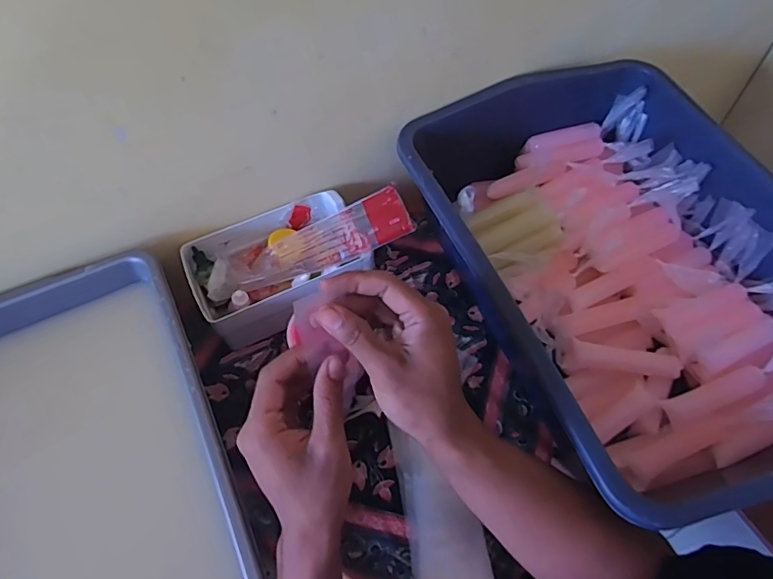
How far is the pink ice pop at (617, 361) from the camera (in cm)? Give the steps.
Edge pixels: (565, 358), (682, 368)
Physical size ~ 12.7 cm
Size in pixels = sqrt((682 - 565)**2 + (368 - 358)**2) = 117 px
Focal length ~ 510 px
Distance from the camera = focal length * physical size / size in pixels = 510 * 12.7 / 117 = 55.4 cm
